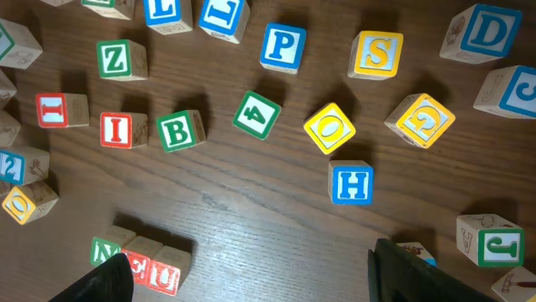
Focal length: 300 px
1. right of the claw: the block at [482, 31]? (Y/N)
Y
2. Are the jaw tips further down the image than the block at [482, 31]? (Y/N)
Y
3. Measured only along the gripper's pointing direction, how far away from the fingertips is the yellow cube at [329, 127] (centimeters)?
14.5
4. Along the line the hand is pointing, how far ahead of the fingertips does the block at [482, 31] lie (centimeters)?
14.5
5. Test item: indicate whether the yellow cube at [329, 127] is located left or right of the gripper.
right
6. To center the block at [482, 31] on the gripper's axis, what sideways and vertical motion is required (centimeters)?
right by 16.1; up by 7.0
